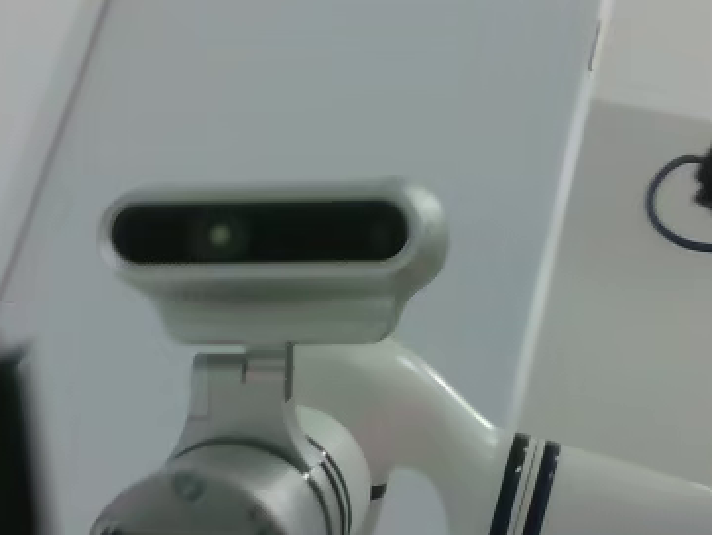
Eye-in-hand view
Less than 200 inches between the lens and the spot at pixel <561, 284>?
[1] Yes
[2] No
1
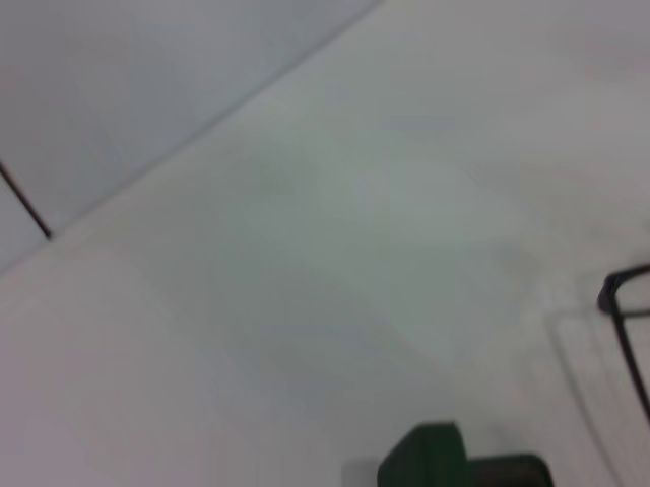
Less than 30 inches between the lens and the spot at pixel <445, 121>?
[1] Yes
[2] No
1
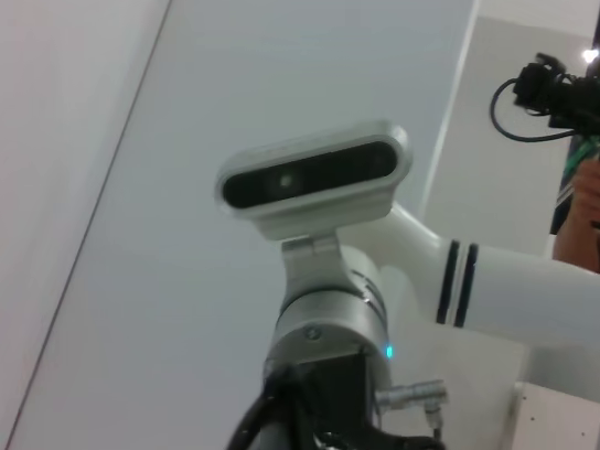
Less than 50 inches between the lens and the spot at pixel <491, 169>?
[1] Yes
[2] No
2
